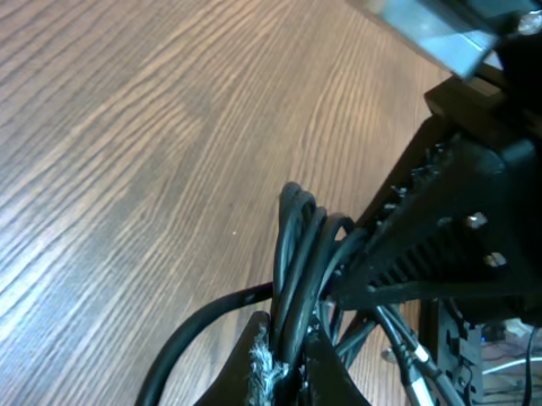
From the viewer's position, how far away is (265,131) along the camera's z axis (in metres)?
0.375

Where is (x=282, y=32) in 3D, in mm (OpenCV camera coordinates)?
(15, -216, 461)

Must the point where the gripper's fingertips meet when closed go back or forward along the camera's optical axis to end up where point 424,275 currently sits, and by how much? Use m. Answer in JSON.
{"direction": "forward", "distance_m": 0.040}

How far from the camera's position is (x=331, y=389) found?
0.058 metres

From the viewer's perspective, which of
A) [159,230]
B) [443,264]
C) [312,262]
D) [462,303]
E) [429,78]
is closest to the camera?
[312,262]

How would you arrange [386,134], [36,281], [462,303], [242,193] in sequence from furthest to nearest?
1. [386,134]
2. [462,303]
3. [242,193]
4. [36,281]

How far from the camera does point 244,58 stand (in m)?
0.402

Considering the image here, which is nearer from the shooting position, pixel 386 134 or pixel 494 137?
pixel 494 137

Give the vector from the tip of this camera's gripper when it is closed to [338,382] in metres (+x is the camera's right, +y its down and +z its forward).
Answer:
(0.007, -0.004, -0.035)

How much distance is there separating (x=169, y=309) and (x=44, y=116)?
0.526 feet

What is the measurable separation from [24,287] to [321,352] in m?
0.213

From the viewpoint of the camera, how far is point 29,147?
25.1 centimetres

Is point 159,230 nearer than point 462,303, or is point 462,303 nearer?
point 159,230

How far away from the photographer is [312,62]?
47.1cm

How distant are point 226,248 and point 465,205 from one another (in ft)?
0.699

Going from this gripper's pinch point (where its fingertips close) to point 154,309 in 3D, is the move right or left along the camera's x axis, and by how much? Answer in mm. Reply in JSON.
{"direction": "left", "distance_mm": 83}

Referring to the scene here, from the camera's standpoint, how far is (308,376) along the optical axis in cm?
6.3

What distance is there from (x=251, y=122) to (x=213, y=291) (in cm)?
17.5

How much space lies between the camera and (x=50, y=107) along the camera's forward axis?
0.269m

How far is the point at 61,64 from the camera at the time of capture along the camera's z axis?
286 mm

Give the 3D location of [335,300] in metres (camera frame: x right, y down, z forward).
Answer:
(0.026, 0.039, 0.144)

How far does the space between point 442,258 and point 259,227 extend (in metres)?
0.207

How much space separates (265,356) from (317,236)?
1.54 inches

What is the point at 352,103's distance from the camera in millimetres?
484

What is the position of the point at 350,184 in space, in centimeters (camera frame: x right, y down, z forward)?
(9.1, -2.1, 41.4)

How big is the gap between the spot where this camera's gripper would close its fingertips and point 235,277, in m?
0.201
